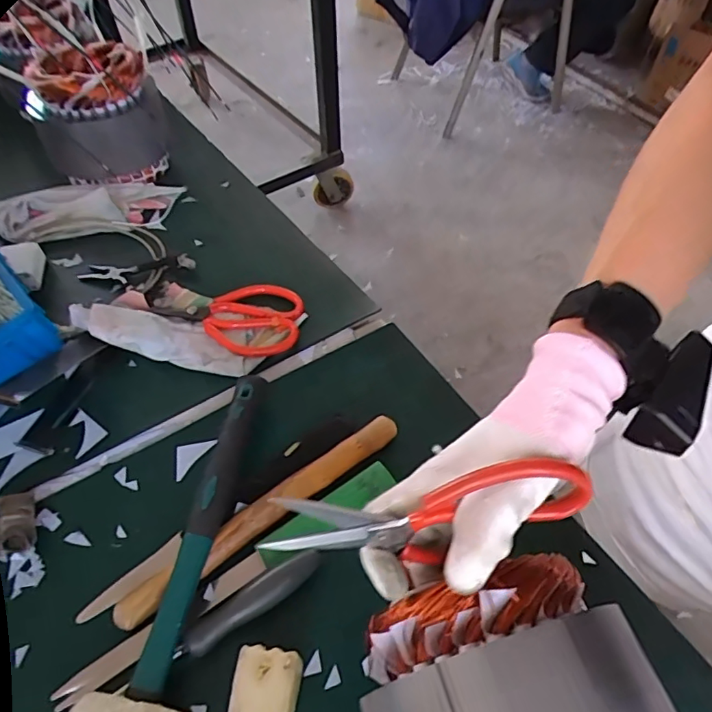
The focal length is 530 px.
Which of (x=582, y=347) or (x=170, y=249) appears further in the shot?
(x=170, y=249)

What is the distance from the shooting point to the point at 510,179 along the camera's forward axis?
6.141 ft

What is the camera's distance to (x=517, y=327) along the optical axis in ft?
4.58

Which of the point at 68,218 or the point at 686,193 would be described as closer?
the point at 686,193

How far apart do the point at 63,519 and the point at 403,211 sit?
1.58 metres

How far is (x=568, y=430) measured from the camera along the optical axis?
0.849 ft

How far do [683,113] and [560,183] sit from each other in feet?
5.63

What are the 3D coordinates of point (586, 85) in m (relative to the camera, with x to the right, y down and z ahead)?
(1.002, -1.174, 2.317)

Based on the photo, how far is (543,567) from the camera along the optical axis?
275 millimetres

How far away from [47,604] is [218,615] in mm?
130

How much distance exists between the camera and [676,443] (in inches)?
10.96

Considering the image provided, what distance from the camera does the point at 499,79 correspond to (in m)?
2.31

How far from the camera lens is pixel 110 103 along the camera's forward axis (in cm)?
57.4

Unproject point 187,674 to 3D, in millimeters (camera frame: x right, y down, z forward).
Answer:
(-113, 213, 351)

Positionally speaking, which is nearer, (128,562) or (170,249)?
(128,562)

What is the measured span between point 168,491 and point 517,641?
29.8 centimetres

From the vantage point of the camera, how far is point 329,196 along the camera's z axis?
1659 mm

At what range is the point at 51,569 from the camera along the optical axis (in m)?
0.39

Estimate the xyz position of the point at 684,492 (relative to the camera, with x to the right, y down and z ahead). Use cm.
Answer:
(25.8, 10.7, 41.7)

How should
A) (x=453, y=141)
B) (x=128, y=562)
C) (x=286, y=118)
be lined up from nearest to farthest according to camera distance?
(x=128, y=562), (x=286, y=118), (x=453, y=141)

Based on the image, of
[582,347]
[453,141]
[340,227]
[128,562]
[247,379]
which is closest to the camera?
[582,347]

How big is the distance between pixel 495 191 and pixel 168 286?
1.55 m

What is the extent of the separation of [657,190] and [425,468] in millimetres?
204
